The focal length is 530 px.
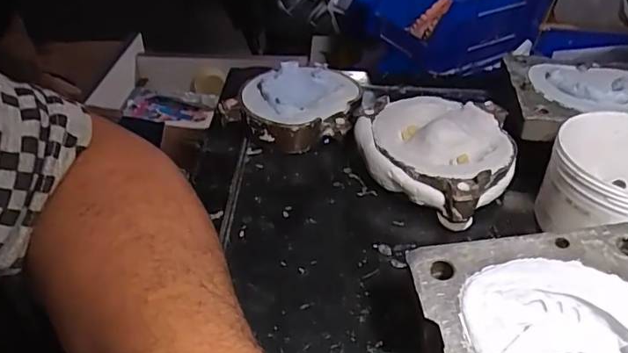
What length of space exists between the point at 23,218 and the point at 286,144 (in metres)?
0.19

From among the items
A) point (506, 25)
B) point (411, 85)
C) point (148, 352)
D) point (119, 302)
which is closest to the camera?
point (148, 352)

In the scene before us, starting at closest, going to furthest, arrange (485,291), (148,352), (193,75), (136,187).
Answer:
1. (148,352)
2. (485,291)
3. (136,187)
4. (193,75)

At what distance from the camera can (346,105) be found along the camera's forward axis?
42.0 cm

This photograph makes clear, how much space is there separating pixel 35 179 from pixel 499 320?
0.22m

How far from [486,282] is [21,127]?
8.99 inches

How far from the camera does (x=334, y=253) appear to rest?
0.33 m

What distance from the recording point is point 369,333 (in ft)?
0.91

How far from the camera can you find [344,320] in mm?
284

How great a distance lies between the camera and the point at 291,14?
1389 mm

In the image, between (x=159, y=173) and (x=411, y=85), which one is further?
(x=411, y=85)

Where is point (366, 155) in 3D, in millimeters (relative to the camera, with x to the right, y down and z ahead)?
(36, -14, 365)

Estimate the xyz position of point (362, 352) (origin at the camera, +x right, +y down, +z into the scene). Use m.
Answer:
(0.025, 0.089, 0.269)

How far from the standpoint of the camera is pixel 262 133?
0.40 meters

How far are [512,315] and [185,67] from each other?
36.13 inches

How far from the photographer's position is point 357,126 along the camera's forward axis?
383 millimetres

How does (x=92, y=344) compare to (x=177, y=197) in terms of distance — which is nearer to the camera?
(x=92, y=344)

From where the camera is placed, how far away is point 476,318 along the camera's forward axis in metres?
0.23

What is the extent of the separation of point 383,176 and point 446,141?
5.1 centimetres

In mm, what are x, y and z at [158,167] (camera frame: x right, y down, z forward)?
(-80, -5, 276)

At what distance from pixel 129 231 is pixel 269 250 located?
0.350 feet

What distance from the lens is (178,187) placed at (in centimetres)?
26.9

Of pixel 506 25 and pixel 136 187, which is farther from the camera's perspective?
pixel 506 25
